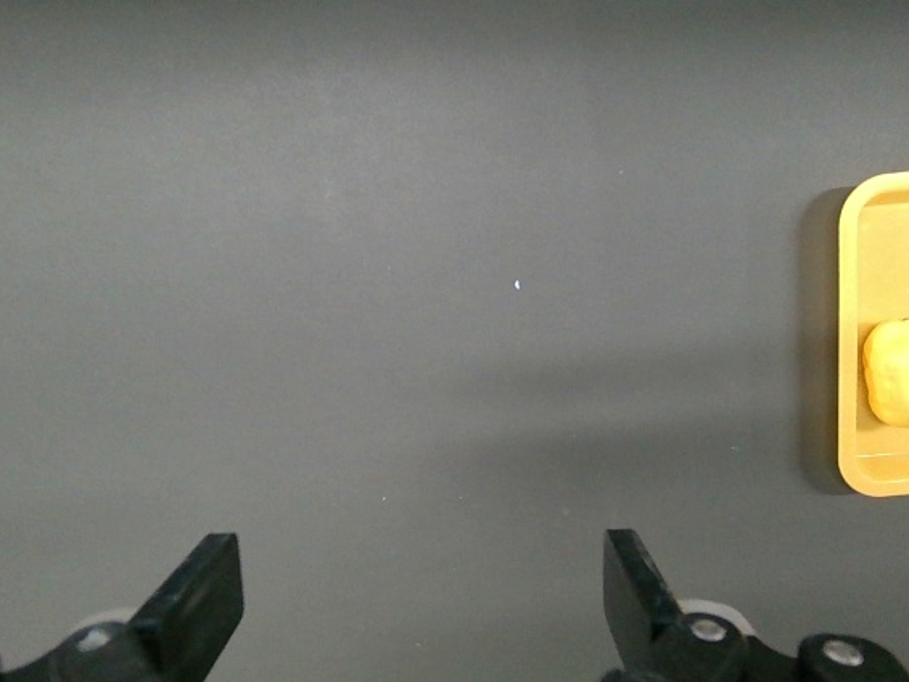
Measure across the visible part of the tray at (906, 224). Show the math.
Real span: about 26.3 cm
Opposite edges: (905, 172), (905, 493)
Apparent span = 493 - 172 = 321 px
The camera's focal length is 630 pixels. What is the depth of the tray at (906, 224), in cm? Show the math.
Depth = focal length * real span / apparent span = 630 * 26.3 / 321 = 51.6 cm
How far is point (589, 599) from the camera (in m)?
0.56
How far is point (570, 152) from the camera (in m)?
0.50
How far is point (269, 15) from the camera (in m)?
0.48
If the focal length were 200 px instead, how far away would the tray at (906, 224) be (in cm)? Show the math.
Depth = focal length * real span / apparent span = 200 * 26.3 / 321 = 16.4 cm
